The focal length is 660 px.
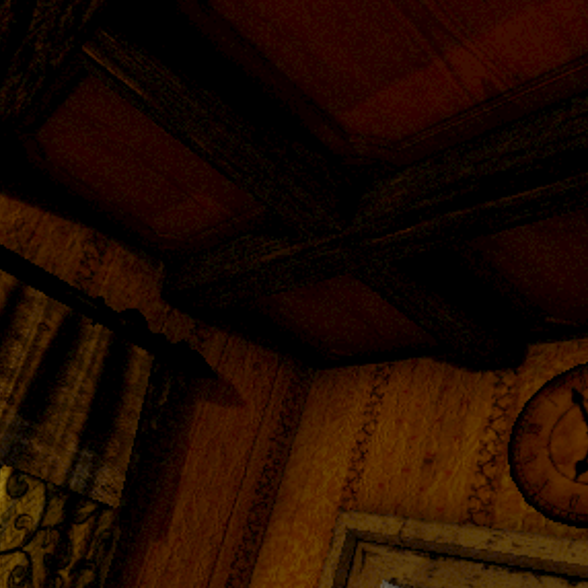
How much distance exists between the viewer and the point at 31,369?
170cm

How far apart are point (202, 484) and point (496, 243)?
1.24 metres

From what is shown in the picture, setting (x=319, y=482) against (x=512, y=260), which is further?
(x=319, y=482)

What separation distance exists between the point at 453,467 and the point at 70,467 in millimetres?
1128

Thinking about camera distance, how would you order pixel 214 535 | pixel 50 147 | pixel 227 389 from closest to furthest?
pixel 50 147 < pixel 214 535 < pixel 227 389

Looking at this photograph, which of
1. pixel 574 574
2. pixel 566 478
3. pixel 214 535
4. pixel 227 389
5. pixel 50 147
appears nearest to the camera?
pixel 574 574

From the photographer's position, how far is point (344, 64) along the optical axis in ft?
4.55

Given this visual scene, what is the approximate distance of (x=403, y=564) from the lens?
191cm

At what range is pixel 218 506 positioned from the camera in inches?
90.1

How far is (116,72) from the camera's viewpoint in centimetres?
139

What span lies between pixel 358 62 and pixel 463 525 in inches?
47.4

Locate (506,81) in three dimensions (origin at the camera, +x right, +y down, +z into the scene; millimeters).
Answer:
(369, -368, 1332)

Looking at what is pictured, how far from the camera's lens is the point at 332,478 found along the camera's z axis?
232cm

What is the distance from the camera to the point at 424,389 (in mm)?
2251

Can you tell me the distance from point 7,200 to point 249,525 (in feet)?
4.63

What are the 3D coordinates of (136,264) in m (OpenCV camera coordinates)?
(-0.55, -0.09, 2.25)

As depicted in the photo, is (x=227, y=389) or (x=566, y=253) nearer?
(x=566, y=253)

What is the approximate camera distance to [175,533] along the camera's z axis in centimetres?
215

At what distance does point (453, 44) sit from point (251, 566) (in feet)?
6.01

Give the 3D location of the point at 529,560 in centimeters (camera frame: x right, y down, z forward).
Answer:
(58, 67, 165)

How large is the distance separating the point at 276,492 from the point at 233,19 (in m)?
1.71

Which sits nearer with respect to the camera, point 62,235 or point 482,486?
point 482,486

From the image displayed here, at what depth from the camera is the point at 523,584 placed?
1652 millimetres
